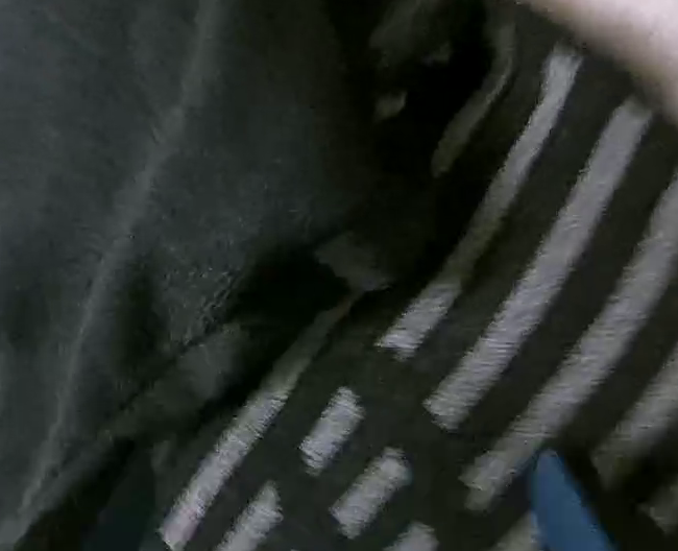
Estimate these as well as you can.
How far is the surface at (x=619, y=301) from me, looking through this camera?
I'd estimate 13.2 cm.

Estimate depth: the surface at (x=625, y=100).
About 13.0 cm from the camera.

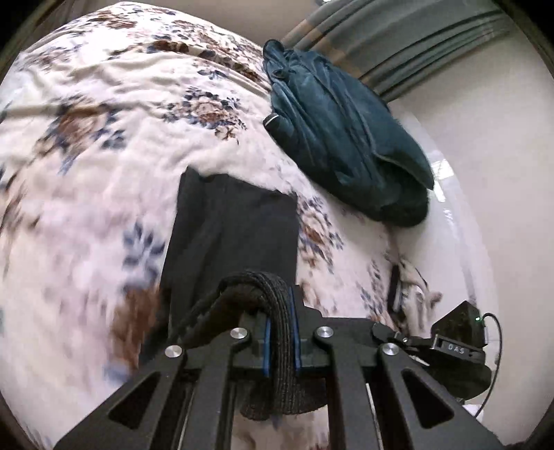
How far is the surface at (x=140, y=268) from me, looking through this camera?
I'd estimate 23.1 cm.

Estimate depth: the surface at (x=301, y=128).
About 51.5 cm from the camera.

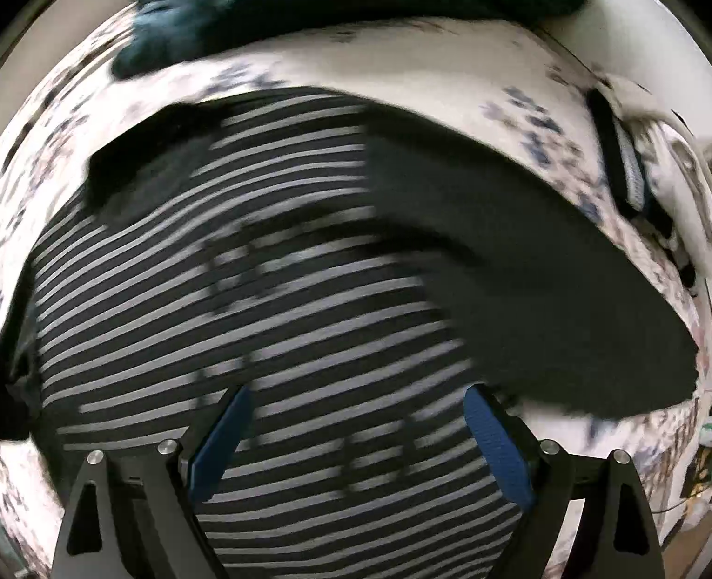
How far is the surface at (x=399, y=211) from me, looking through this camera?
I'd estimate 19.8 cm.

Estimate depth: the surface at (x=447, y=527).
About 15.0 cm from the camera.

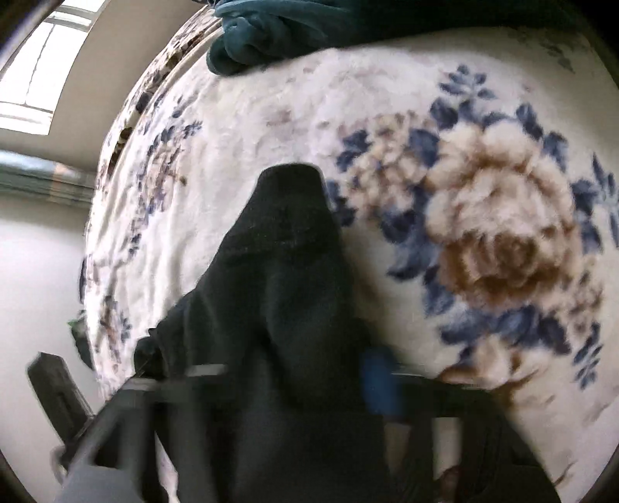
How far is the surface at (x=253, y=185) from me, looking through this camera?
I'd estimate 17.7 cm.

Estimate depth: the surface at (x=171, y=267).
About 22.8 cm from the camera.

